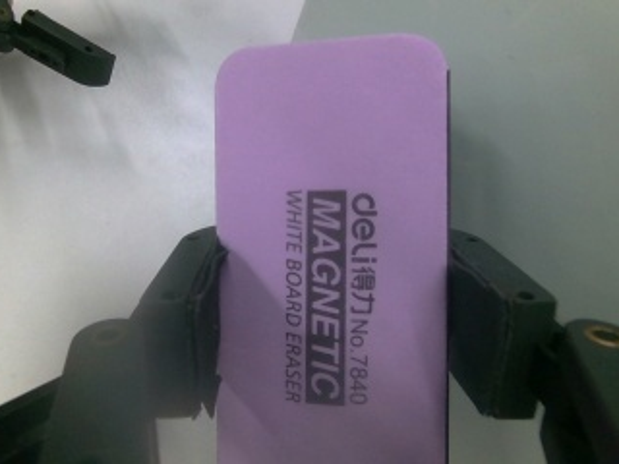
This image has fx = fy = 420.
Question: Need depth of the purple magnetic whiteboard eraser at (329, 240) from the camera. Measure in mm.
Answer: Approximately 88 mm.

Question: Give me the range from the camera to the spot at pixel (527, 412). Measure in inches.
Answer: Approximately 3.0 in.

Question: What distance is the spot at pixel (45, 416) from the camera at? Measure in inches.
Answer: Approximately 2.5 in.

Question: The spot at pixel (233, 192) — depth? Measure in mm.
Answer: Approximately 91 mm.

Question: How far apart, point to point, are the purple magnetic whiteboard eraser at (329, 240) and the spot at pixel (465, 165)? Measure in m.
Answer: Approximately 0.069 m.

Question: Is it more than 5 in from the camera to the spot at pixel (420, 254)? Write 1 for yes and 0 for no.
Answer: 0

